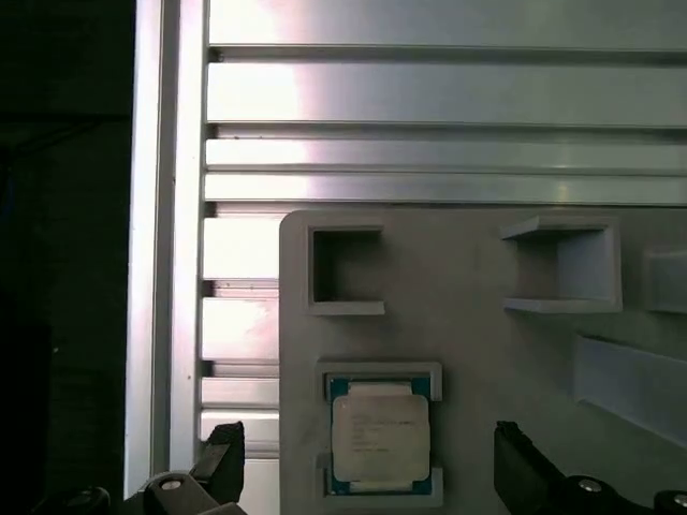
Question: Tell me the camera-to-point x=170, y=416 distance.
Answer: I'd estimate 21.2 cm.

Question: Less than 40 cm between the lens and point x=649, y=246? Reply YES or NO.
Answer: YES

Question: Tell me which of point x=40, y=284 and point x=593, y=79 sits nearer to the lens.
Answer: Closer: point x=593, y=79

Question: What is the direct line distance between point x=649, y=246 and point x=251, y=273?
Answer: approx 19.7 cm

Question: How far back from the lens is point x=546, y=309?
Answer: Somewhere near 16.6 cm.

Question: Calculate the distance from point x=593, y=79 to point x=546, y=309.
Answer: The distance is about 13.1 cm.

